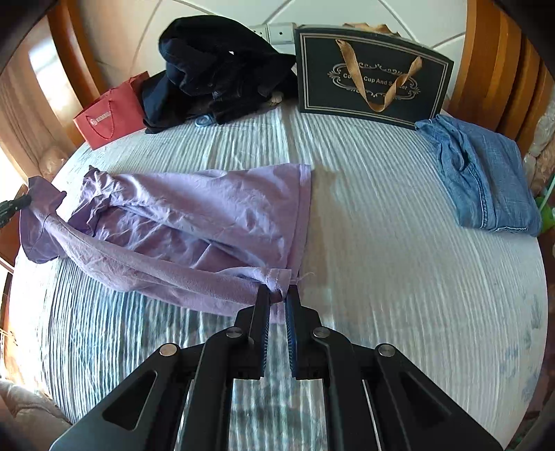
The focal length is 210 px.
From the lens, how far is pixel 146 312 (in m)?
0.19

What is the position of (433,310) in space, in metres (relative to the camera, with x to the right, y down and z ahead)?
(0.159, 0.076, 0.164)

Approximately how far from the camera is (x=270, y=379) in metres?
0.15

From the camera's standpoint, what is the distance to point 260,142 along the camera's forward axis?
31.2cm

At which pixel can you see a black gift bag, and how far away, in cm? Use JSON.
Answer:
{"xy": [371, 74], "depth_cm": 26.5}

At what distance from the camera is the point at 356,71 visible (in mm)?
267

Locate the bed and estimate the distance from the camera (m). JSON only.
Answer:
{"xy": [381, 243], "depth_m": 0.208}

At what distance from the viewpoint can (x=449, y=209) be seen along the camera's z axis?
0.22 meters

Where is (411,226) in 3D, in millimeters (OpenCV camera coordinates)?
(157, -11, 214)

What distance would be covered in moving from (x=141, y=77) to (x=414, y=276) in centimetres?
71.5

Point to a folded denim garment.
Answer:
(482, 177)

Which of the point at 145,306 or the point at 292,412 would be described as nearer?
the point at 292,412

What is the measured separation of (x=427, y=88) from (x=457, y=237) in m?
0.28

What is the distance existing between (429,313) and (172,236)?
11.41 inches

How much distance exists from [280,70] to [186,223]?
325 mm

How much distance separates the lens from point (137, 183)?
10.30 inches

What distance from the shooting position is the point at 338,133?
309 mm

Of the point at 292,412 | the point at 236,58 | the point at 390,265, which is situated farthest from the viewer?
the point at 236,58

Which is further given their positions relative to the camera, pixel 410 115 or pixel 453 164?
pixel 410 115

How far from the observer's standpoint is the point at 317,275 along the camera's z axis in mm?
199
